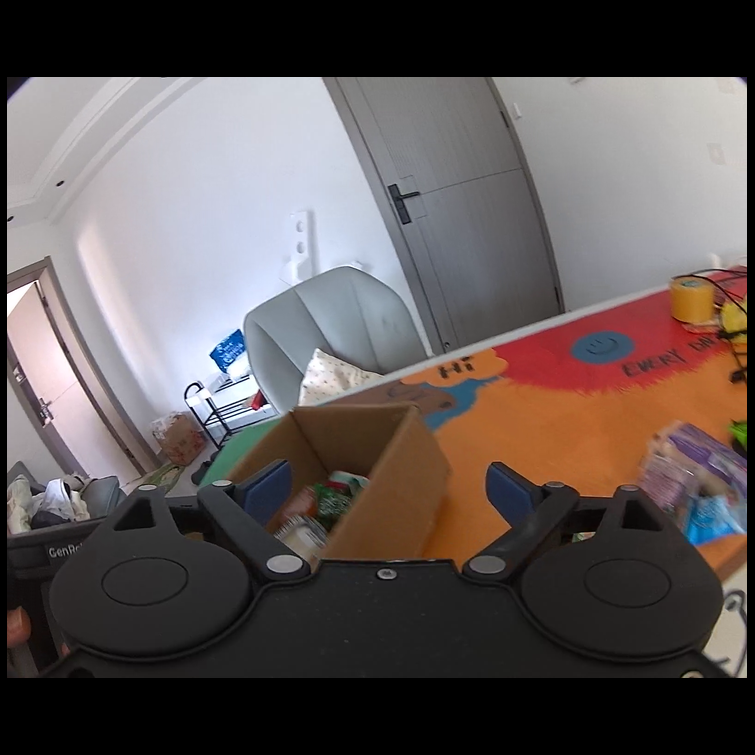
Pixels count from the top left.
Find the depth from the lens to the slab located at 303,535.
10.4 in.

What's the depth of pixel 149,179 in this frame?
60.5 in.

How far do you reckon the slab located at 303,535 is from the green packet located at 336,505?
1.6 in.

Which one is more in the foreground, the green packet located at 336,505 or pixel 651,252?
The green packet located at 336,505.

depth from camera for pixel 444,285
74.3 in.

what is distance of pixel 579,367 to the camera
15.5 in.

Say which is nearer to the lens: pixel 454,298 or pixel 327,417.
Pixel 327,417.

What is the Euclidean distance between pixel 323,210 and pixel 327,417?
67.0 in.

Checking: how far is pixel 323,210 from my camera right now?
66.9 in.

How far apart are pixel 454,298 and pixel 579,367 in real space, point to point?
63.0 in.

